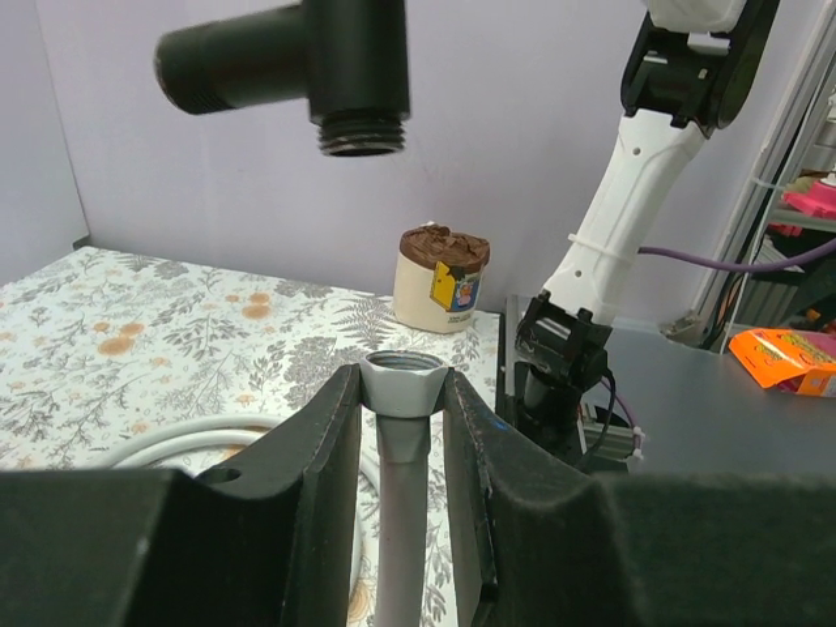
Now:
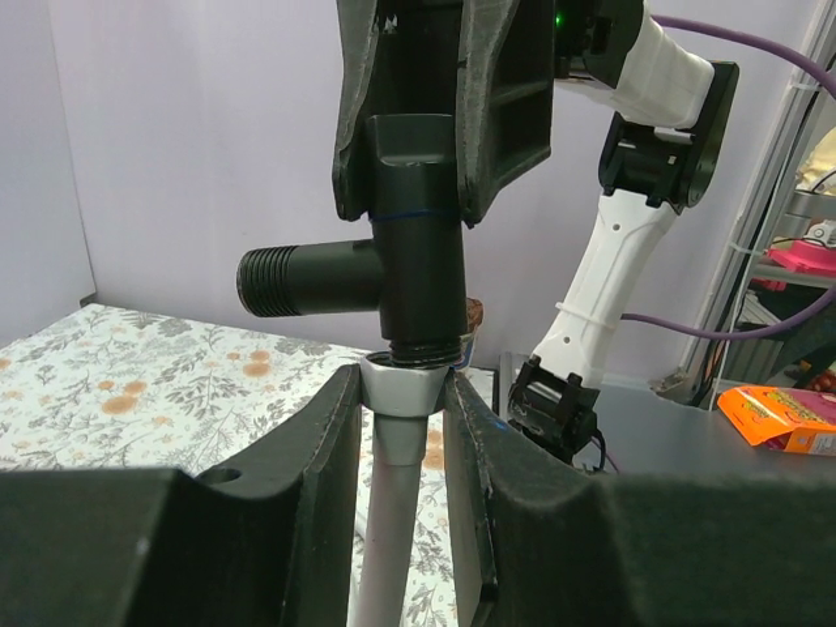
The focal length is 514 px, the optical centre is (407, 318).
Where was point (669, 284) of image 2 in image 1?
[684, 222]
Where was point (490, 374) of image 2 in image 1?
[496, 316]
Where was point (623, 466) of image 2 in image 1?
[633, 411]
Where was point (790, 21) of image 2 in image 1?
out of view
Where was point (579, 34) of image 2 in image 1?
out of view
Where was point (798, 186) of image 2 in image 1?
[830, 113]
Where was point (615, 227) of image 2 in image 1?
[636, 152]
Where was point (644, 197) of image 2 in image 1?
[669, 117]
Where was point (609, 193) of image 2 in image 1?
[631, 114]
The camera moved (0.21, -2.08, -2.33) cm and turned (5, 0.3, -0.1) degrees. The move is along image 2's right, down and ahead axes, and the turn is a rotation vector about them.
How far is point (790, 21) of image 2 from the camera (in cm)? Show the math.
Same point in image 1: out of view, so can't triangulate
Estimated depth ≈ 60.6 cm
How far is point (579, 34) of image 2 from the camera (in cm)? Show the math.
Same point in image 1: out of view, so can't triangulate
Estimated depth ≈ 26.6 cm
